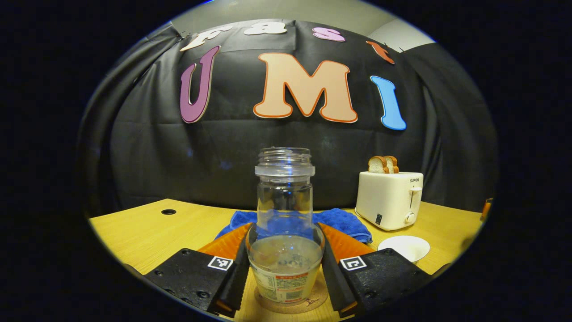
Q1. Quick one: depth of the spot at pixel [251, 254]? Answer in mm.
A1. 85 millimetres

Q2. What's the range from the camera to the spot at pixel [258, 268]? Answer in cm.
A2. 7.7 centimetres

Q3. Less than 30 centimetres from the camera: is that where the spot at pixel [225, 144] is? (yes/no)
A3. No

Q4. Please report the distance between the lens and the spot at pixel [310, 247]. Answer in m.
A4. 0.090 metres

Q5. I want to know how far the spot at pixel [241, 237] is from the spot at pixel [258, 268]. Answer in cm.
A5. 3.8 centimetres

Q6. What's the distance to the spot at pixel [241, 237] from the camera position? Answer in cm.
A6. 10.7 centimetres

